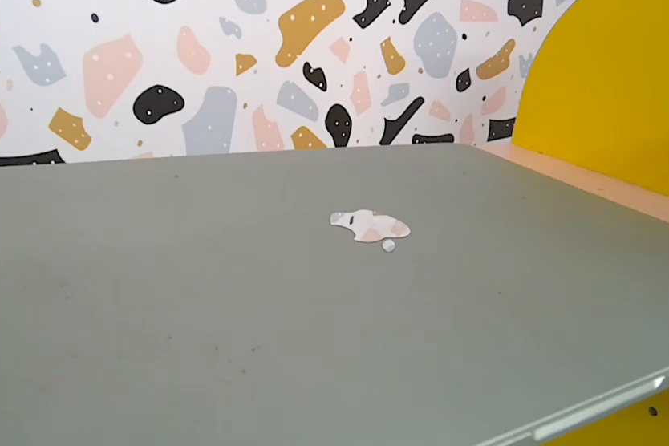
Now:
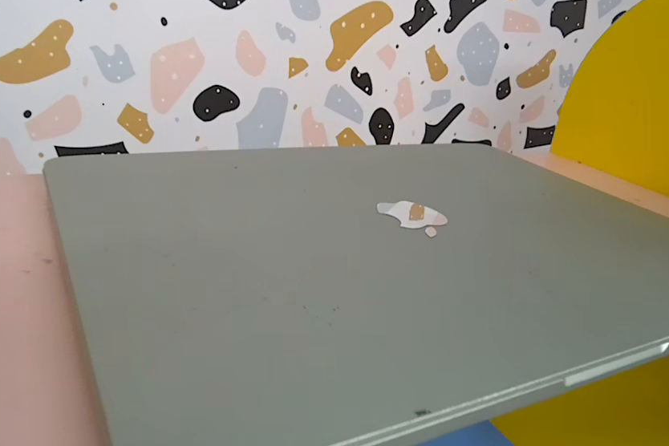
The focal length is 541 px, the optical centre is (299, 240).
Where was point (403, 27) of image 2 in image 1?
[356, 19]
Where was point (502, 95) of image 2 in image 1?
[462, 87]
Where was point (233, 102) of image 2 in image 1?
[176, 103]
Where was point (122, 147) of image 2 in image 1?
[56, 156]
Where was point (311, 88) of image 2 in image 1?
[261, 86]
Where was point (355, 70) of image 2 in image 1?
[308, 66]
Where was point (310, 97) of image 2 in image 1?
[260, 95]
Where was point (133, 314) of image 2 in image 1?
[9, 349]
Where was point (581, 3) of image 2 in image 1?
out of view
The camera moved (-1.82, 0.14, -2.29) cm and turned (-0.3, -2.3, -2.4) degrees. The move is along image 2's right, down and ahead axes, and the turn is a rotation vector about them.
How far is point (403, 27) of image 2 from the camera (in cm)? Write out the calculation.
Match in image 1: (356, 19)
Lens distortion: small, but non-square pixels can throw off triangulation
Depth by eye ≈ 46.4 cm
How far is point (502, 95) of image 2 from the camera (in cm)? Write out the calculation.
Match in image 1: (462, 87)
Lens distortion: small, but non-square pixels can throw off triangulation
Depth by eye ≈ 55.2 cm
